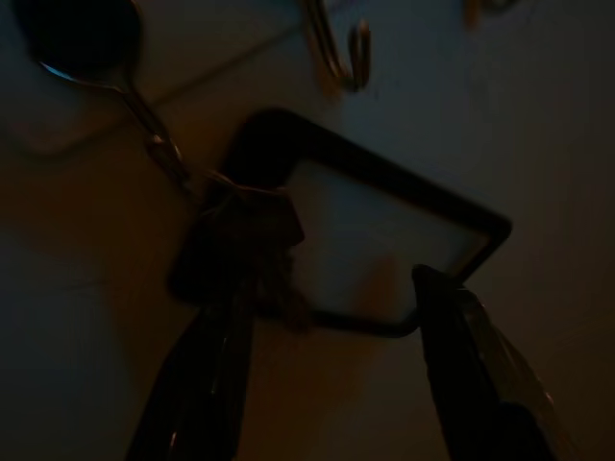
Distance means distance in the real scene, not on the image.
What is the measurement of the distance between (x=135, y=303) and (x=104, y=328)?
11 millimetres

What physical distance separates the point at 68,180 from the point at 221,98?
0.125ft

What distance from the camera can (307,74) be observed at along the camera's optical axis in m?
0.09

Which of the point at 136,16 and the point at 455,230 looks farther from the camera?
the point at 455,230

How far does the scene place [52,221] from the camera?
8.7cm

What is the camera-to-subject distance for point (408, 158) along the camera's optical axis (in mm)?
116

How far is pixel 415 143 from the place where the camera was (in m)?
0.11

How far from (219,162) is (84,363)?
0.229 feet

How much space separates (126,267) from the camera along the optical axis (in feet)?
0.33

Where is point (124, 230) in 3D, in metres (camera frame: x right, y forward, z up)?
(-0.045, 0.095, 0.001)

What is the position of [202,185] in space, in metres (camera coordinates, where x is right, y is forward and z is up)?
(-0.025, 0.093, 0.012)

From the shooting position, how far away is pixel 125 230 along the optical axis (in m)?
0.10

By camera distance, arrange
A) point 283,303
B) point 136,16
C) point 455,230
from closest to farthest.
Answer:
1. point 136,16
2. point 283,303
3. point 455,230

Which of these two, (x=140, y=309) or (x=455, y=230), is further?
(x=455, y=230)

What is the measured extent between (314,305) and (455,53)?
8.1 cm

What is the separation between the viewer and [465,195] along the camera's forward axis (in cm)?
13.1

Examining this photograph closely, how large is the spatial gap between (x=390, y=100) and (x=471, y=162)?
0.04 meters

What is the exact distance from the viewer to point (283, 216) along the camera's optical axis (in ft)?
0.31

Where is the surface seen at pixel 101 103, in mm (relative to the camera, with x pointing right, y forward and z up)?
(-42, 79, 27)

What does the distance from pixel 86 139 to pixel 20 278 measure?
0.122 feet

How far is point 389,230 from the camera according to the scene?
131 millimetres

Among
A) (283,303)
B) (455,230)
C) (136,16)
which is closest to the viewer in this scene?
(136,16)
